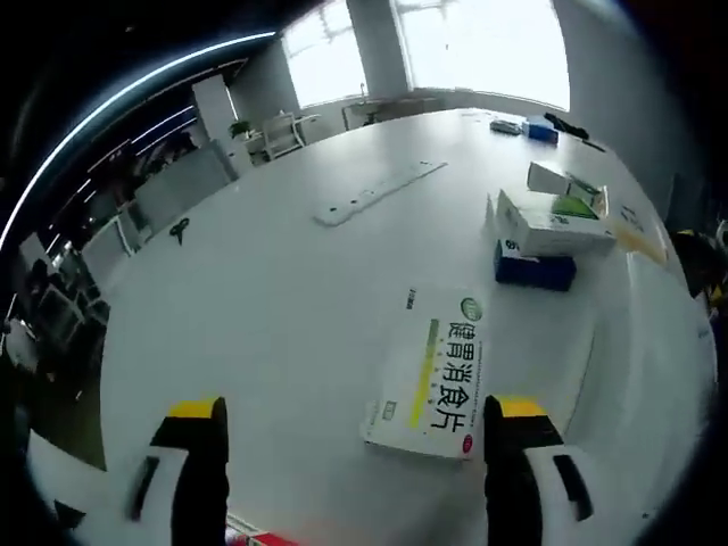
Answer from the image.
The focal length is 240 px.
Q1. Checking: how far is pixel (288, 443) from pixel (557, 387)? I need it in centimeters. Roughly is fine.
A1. Around 20 centimeters, point to point.

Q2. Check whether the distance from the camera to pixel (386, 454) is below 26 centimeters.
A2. yep

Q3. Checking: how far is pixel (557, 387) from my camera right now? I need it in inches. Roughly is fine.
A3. It's about 5 inches away.

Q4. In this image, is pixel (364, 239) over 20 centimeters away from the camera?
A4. yep

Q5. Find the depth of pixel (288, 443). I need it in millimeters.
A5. It's about 137 millimeters away.

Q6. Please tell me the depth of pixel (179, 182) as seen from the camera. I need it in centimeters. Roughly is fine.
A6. That's 81 centimeters.

